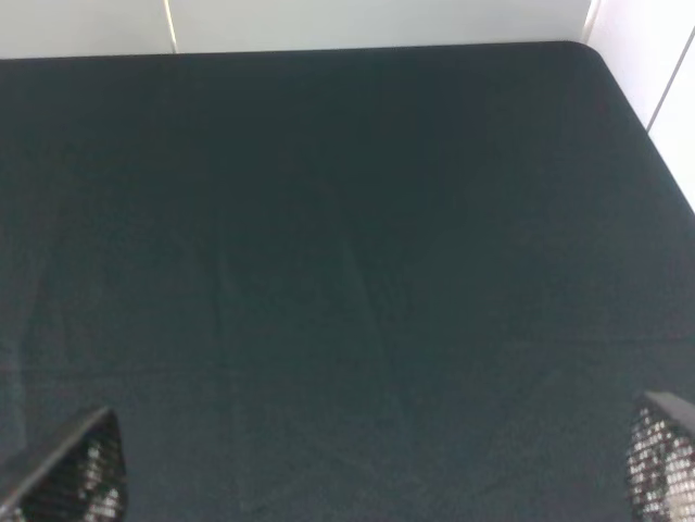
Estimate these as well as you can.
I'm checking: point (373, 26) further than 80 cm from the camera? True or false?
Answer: False.
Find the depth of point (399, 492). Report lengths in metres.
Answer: 0.366 m.
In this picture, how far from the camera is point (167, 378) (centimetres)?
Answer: 40.6 cm.
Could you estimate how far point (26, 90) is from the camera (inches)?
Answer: 23.4 in.
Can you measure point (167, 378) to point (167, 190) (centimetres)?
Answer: 17.1 cm.
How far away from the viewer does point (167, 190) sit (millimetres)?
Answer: 517 mm.
